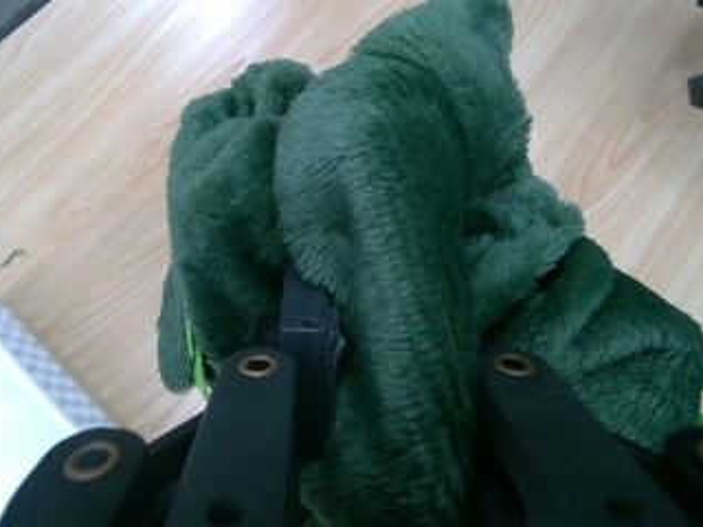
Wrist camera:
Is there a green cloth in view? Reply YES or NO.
YES
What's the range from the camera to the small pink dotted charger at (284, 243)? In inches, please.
Not in view
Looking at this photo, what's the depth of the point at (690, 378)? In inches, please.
3.8 inches
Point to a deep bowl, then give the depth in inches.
Can't see any deep bowl
